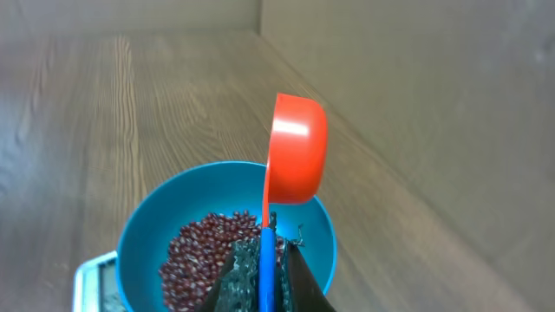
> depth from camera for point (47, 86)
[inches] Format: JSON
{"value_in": 22}
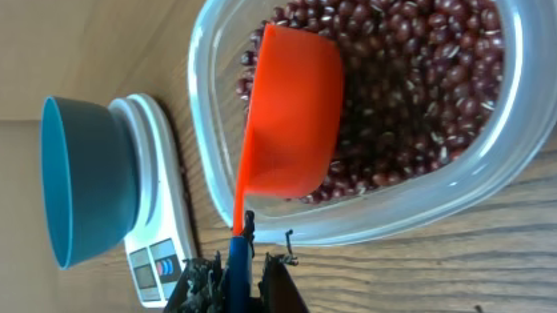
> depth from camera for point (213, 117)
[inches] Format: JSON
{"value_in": 8}
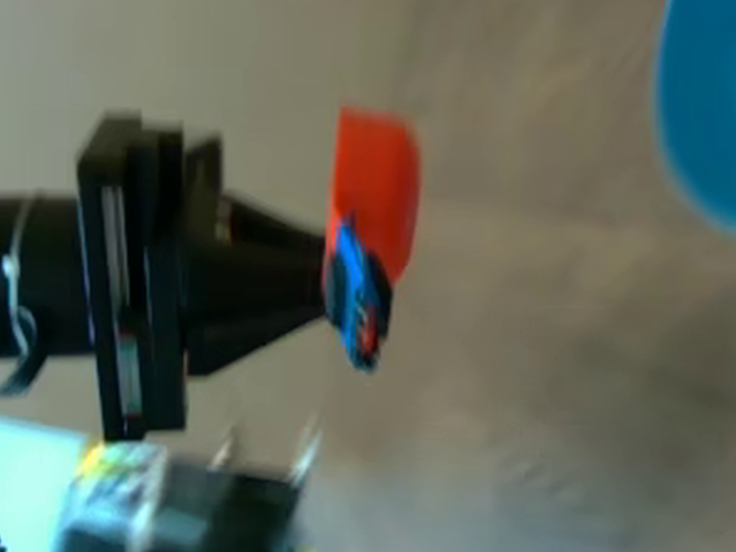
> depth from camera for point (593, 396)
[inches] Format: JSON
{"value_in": 19}
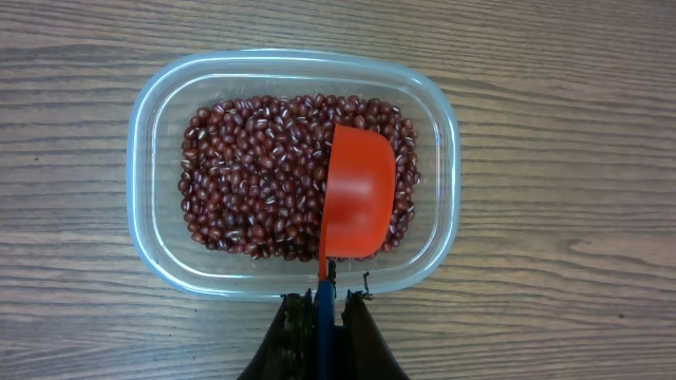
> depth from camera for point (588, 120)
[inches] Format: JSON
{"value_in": 11}
